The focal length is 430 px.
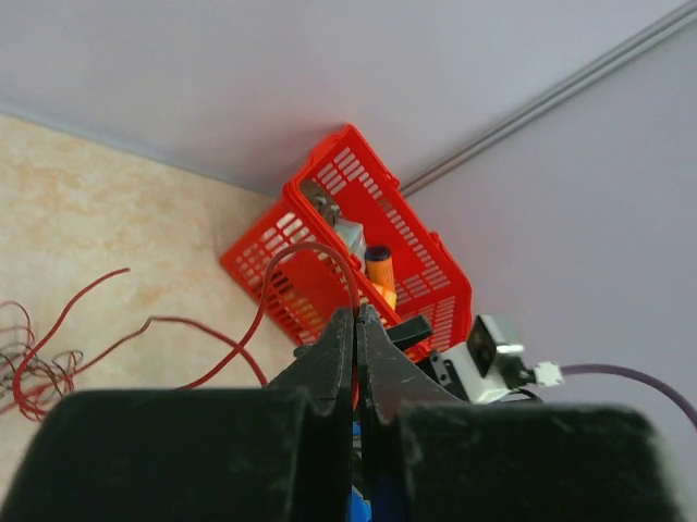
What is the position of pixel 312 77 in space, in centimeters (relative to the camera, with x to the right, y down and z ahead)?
(-6.8, -29.7, 68.3)

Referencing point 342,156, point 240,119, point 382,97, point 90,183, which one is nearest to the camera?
point 90,183

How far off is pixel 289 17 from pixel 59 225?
0.416 m

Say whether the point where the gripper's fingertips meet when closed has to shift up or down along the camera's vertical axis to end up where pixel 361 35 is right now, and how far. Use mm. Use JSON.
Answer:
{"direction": "up", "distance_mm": 359}

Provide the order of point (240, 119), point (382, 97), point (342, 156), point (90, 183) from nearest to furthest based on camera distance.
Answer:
point (90, 183), point (240, 119), point (382, 97), point (342, 156)

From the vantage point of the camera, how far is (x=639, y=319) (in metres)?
0.753

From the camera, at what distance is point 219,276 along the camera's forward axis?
73.1 cm

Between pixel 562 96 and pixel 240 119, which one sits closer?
pixel 240 119

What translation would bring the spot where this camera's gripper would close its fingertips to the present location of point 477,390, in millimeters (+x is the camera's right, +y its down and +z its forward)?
(100, 87, 199)

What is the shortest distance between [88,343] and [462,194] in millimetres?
798

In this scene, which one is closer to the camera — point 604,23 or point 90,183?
point 90,183

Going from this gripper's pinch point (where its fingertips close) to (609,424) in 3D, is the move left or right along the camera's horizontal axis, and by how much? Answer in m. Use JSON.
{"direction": "right", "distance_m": 0.019}

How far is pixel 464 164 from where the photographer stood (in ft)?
3.296

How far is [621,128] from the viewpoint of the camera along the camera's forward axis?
32.02 inches

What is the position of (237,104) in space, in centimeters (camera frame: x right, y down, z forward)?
(-18.9, -25.6, 69.1)

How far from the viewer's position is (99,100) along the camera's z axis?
0.609 metres

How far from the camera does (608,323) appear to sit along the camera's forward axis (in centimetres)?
78.2

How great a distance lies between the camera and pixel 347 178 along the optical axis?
875 millimetres

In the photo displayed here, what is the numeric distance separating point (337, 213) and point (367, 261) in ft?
0.404

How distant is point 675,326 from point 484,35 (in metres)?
0.592

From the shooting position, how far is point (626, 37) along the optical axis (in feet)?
2.623

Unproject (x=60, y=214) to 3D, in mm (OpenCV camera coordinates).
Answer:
(-396, -63, 568)

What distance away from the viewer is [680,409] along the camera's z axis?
706 mm

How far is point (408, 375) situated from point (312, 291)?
61.3 centimetres

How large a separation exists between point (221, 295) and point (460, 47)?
579 mm

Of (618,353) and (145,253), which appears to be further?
(618,353)

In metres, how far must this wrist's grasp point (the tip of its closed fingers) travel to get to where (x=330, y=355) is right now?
0.052
